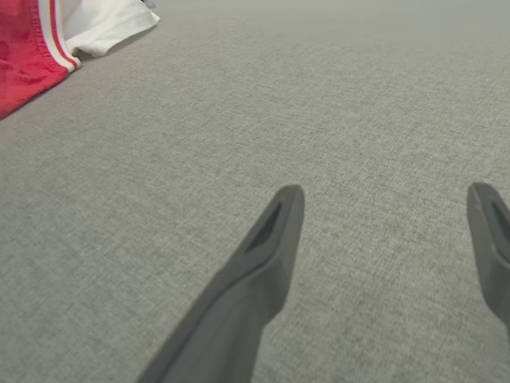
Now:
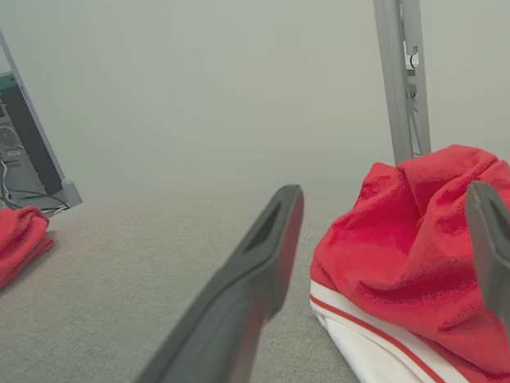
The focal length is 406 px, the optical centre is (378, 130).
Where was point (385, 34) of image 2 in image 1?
out of view
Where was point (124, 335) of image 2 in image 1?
[103, 168]
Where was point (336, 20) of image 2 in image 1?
out of view
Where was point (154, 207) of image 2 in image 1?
[206, 14]
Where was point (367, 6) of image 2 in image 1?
out of view
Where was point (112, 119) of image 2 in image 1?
out of view
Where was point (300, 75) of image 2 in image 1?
out of view
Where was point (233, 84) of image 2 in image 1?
out of view
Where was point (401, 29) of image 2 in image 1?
out of view
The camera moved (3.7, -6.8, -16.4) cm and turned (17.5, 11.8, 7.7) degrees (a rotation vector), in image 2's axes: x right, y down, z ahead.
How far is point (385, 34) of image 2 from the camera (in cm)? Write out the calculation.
Match in image 1: out of view, so can't triangulate
Depth ≈ 70.1 cm
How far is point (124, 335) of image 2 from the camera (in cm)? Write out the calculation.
Match in image 1: (103, 168)
Lens distortion: small
Without the rotation = (103, 168) rotated by (-17.5, -11.8, -7.7) degrees = (-63, 381)
Parallax in x = -63 - 124 = -187 px
Pixels from centre = -63 - 378 = -441 px
Depth = (focal length · move right - pixels from centre · move ahead) / parallax = (406 · 3.7 - (-441) · (-16.4)) / (-187) = (1502.2 - 7232.4) / (-187) = -5730.2 / (-187) = 30.6 cm
